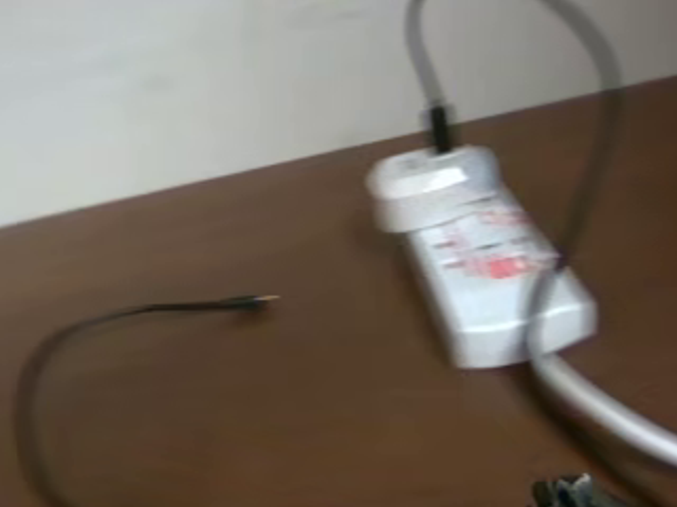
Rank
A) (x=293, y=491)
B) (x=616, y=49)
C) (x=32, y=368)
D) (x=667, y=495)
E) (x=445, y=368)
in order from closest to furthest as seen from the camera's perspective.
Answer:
(x=667, y=495) < (x=293, y=491) < (x=445, y=368) < (x=32, y=368) < (x=616, y=49)

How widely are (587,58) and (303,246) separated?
299mm

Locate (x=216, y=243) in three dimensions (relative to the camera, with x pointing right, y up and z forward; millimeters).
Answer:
(-92, 7, 512)

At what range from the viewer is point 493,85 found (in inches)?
23.91

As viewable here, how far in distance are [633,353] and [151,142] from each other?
411 millimetres

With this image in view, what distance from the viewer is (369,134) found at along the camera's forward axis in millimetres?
615

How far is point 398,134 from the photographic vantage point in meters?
0.619

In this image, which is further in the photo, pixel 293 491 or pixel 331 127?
pixel 331 127

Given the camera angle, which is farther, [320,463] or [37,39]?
[37,39]

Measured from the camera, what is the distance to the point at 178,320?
43.4cm

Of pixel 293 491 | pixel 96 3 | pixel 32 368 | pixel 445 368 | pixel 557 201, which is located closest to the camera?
pixel 293 491

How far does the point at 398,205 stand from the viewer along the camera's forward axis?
424 millimetres

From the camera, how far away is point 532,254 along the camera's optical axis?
0.391m

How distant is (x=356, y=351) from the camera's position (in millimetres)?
381

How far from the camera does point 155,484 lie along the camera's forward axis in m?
0.317

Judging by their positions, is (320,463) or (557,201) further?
(557,201)

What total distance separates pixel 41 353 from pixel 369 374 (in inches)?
8.58

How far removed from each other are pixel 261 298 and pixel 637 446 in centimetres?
22.0

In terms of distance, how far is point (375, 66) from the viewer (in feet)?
1.923

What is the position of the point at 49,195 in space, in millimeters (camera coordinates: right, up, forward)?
(-266, 54, 600)

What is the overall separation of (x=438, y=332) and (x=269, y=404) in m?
0.100

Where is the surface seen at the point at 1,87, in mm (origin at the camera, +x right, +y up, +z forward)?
(-287, 143, 547)

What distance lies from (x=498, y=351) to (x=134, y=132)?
37.8cm
